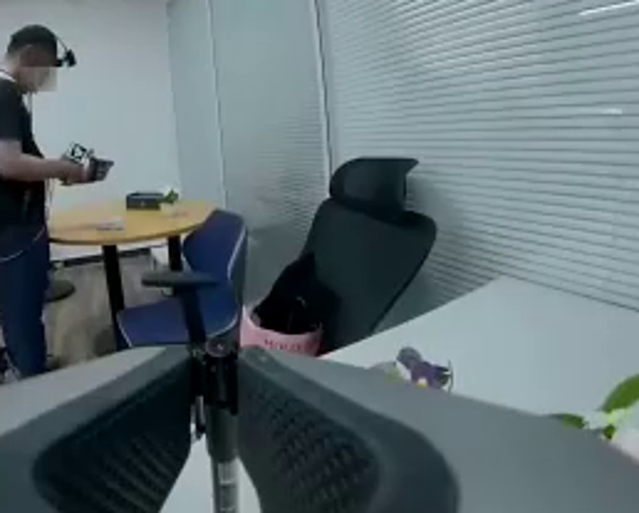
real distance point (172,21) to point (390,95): 99 inches
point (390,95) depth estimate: 42 inches
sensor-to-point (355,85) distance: 46 inches
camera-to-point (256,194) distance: 76 inches
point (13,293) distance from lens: 42 inches
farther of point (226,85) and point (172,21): point (172,21)
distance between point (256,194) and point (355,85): 36 inches
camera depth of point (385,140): 45 inches
